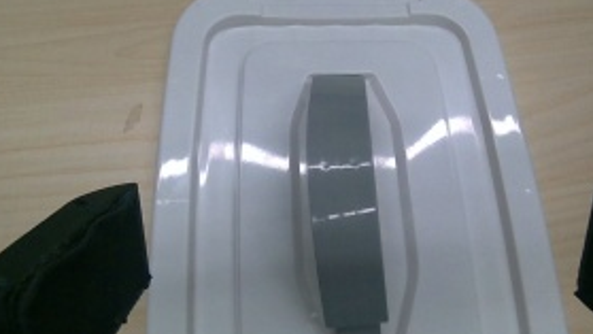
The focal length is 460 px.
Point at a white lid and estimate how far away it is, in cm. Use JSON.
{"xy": [211, 137], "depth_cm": 21.5}
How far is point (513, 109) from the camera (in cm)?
22.7
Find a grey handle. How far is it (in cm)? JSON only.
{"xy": [349, 201], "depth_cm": 16.8}
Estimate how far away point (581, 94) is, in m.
0.243
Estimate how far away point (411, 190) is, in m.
0.211
